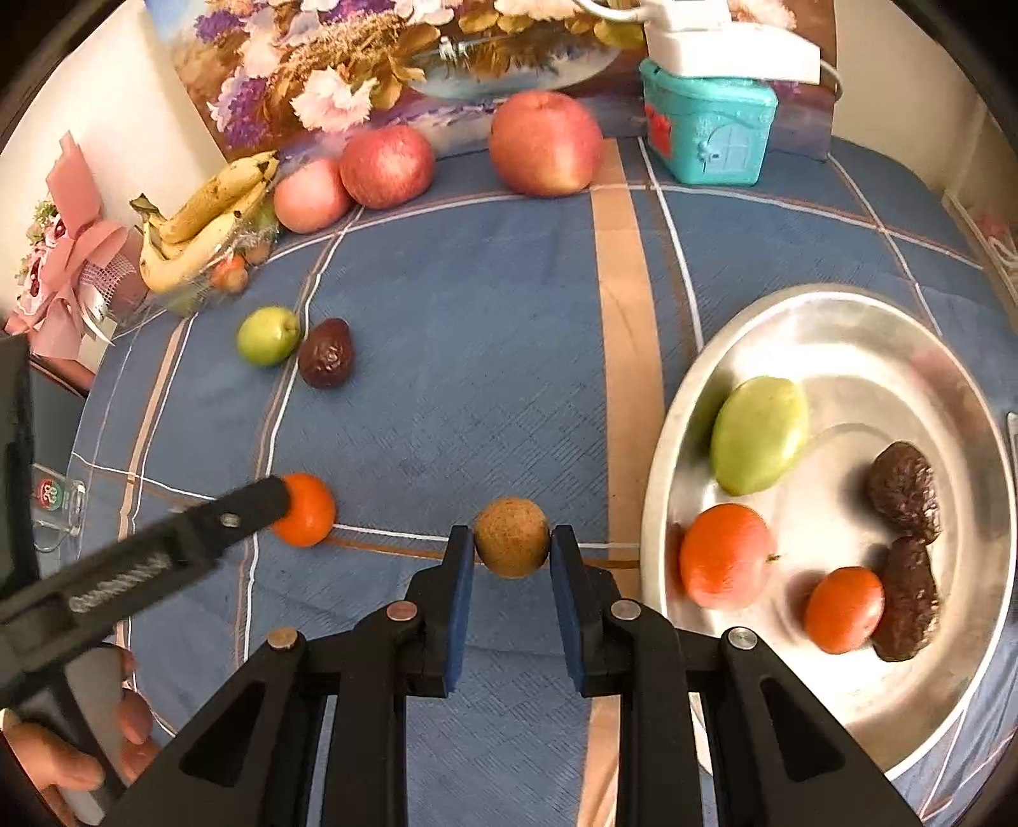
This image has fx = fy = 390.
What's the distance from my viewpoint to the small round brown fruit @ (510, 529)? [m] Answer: 0.107
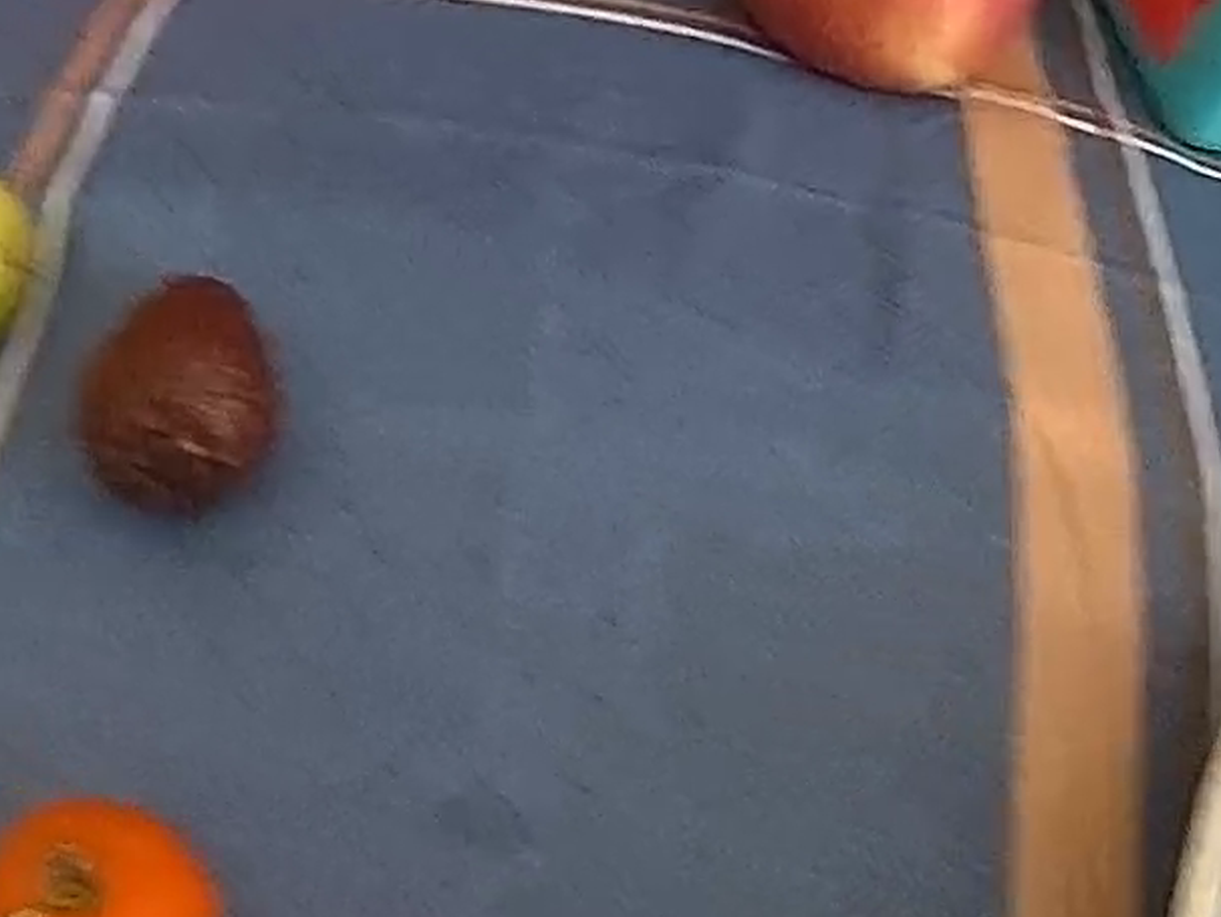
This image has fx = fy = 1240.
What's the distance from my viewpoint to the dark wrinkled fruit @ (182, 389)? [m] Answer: 0.184
